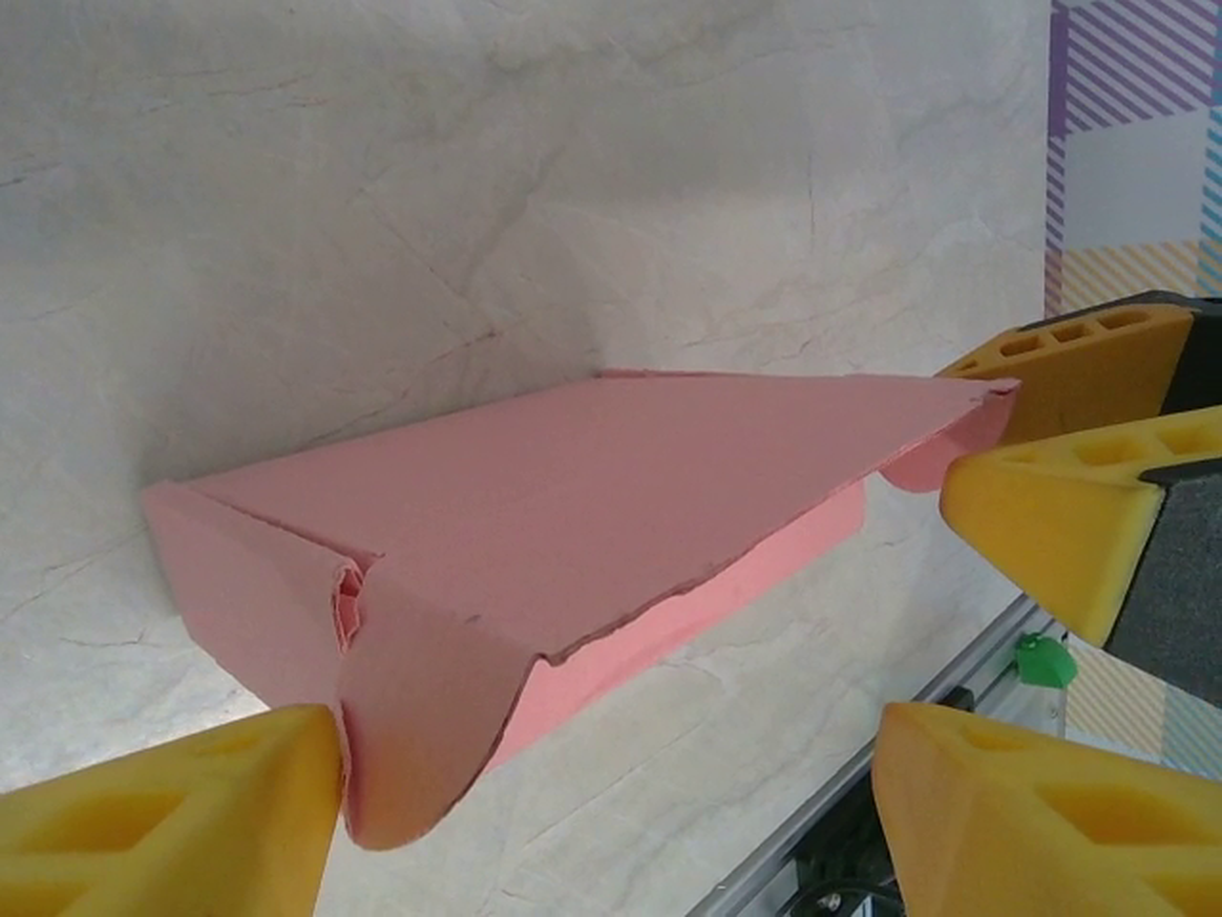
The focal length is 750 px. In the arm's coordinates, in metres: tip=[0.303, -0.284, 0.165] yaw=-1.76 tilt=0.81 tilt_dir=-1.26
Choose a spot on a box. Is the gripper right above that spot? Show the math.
Box: at (573, 516)
Spot straight below the gripper: (234, 555)
Offset right in the picture ≈ 0.024 m
Offset up in the picture ≈ 0.021 m
Picture right, in the arm's axes = (cos(yaw), sin(yaw)) = (cos(-1.76), sin(-1.76)) = (-0.188, -0.982)
Picture up, in the arm's axes = (-sin(yaw), cos(yaw)) = (0.982, -0.188)
Move = offset right * picture right + offset up * picture up = 0.024 * (-0.188, -0.982) + 0.021 * (0.982, -0.188) = (0.016, -0.028) m
Goal = tip + move = (0.303, -0.284) + (0.016, -0.028) = (0.319, -0.312) m
Distance to move = sqrt(0.016^2 + (-0.028)^2) = 0.032 m
Lined up (within 0.02 m)? 0.032 >= 0.02, so no
